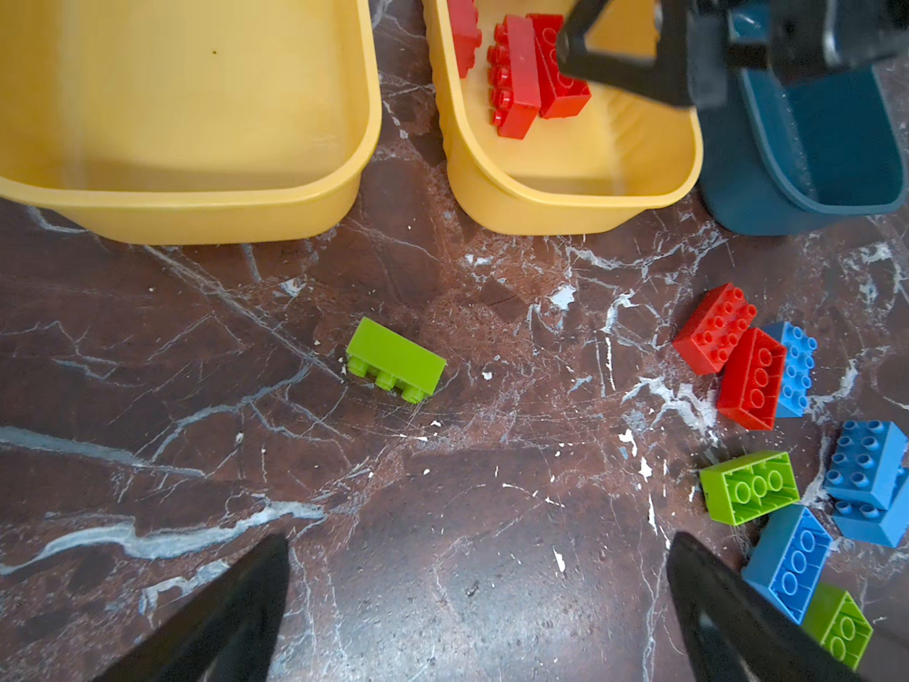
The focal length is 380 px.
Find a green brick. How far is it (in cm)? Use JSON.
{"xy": [750, 486], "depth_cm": 26.2}
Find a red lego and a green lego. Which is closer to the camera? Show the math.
Red lego: pixel (708, 337), depth ≈ 27.6 cm
Green lego: pixel (383, 356), depth ≈ 19.4 cm
Compare the depths: 19.4 < 27.6
Closer: green lego
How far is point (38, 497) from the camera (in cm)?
16.9
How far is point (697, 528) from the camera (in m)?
0.27
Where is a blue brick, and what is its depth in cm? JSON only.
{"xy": [784, 566], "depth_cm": 26.2}
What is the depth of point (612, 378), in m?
0.27
